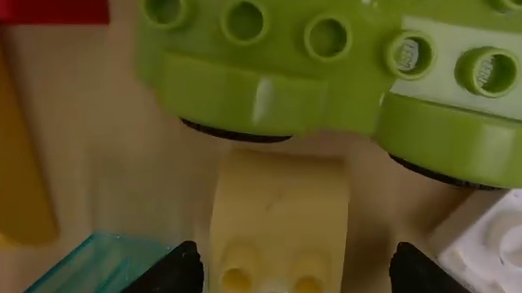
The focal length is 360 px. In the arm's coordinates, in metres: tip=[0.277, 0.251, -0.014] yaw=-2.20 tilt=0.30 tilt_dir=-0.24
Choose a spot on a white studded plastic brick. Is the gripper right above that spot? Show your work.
White studded plastic brick: pixel (521, 250)
Going straight down, the gripper lands at: (294, 262)
Gap right in the picture ≈ 0.057 m
Gap up in the picture ≈ 0.005 m
Picture right, in the arm's axes = (cos(yaw), sin(yaw)) = (cos(-2.20), sin(-2.20)) = (-0.589, -0.808)
Picture up, in the arm's axes = (-sin(yaw), cos(yaw)) = (0.808, -0.589)
Move = gap right × picture right + gap up × picture up = 0.057 × (-0.589, -0.808) + 0.005 × (0.808, -0.589) = (-0.030, -0.049) m
New position = tip + move = (0.277, 0.251) + (-0.030, -0.049) = (0.247, 0.202) m
Distance to move = √((-0.030)² + (-0.049)²) = 0.057 m
Lined up (within 0.02 m)? 0.057 ≥ 0.02, so no
